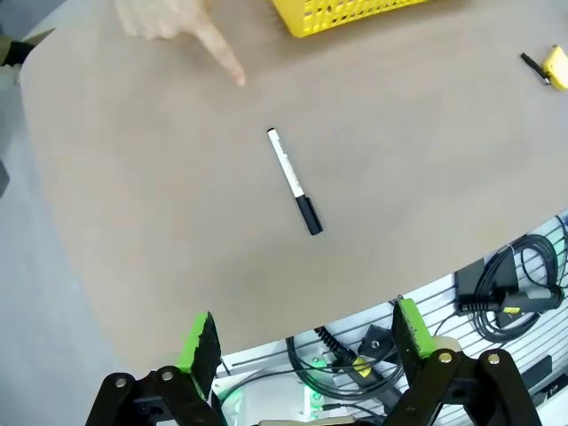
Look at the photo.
Compute the depth of point <322, 298> in camera coordinates. Answer in millimeters. Reply in plain English.
I'd estimate 402 mm.
What distance is point <295, 17> from the camera at? Answer in millimeters. Reply in plain English.
Roughly 291 mm.
Give me the depth of point <398, 263>. Answer in millimeters. Reply in plain English.
I'd say 387 mm.
Seen from the camera, which is farther off, point <13, 323> or the tabletop at <159, 223>? Reply in plain English.
Point <13, 323> is the more distant one.
Depth estimate for point <242, 343>, please. Answer in millimeters. Reply in plain English.
Point <242, 343> sits about 421 mm away.
What's the camera's distance to point <149, 304>? Answer in millimeters. Reply in plain English.
Maybe 427 mm.
So how far away from us is point <458, 337> in this picture? Answer in millimeters. Reply in plain English.
Looks like 538 mm.
